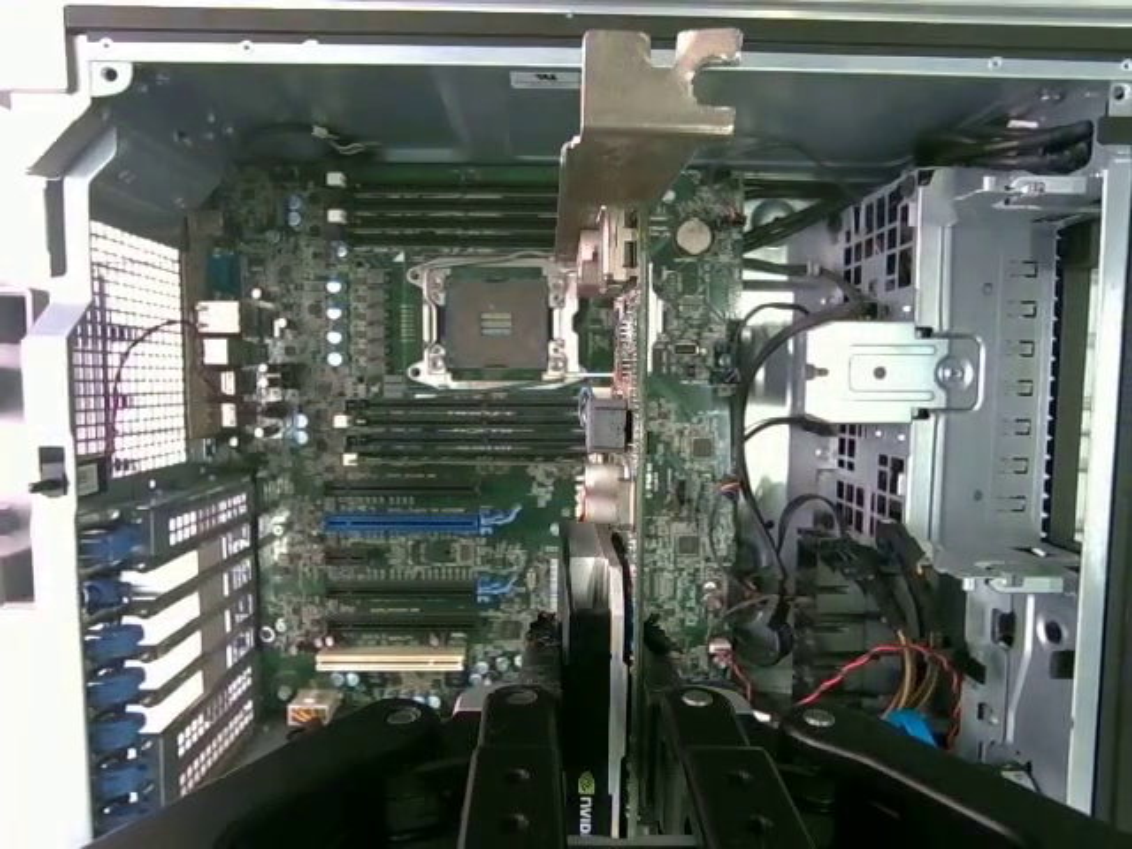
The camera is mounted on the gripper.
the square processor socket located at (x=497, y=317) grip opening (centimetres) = 6.1
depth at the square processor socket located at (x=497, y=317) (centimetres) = 40.4
